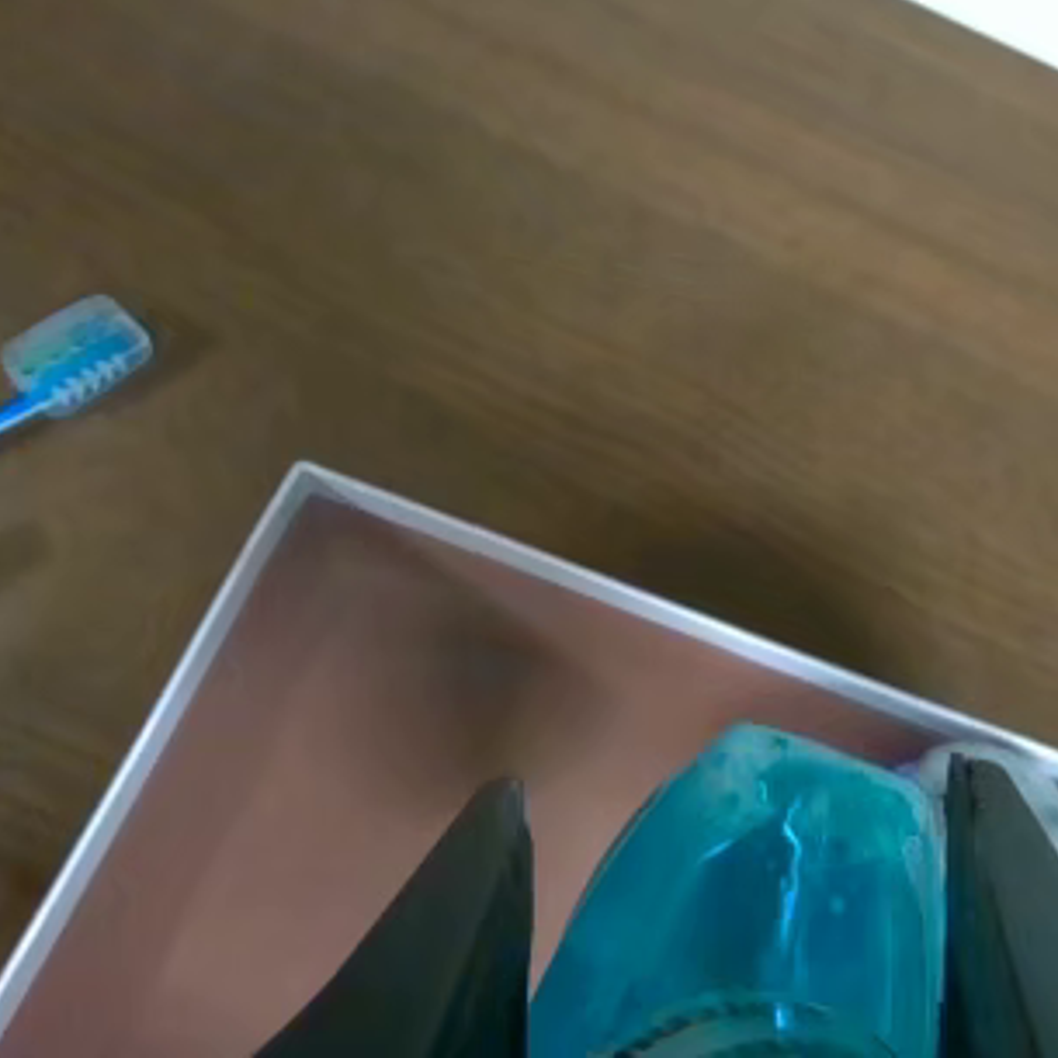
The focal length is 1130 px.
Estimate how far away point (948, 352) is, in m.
0.393
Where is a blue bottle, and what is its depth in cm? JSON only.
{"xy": [754, 934], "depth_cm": 7.1}
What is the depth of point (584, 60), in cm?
42.6
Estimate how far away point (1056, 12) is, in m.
0.439
